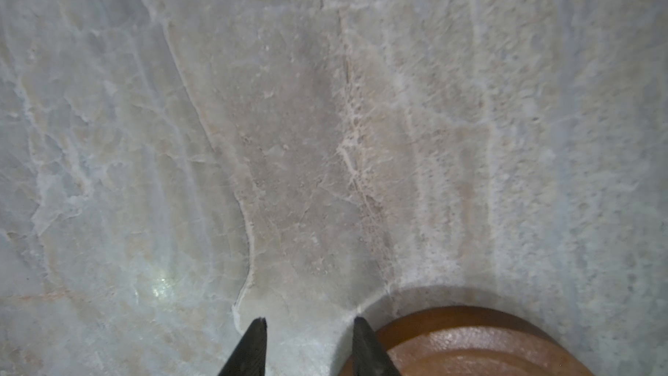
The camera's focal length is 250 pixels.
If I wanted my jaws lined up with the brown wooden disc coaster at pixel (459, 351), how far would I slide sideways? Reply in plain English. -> Looks like 0.057m to the right.
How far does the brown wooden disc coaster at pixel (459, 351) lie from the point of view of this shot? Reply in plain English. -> I'd say 0.092m.
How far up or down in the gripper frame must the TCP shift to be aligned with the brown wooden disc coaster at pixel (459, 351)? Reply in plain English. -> Offset is 0.004m down.
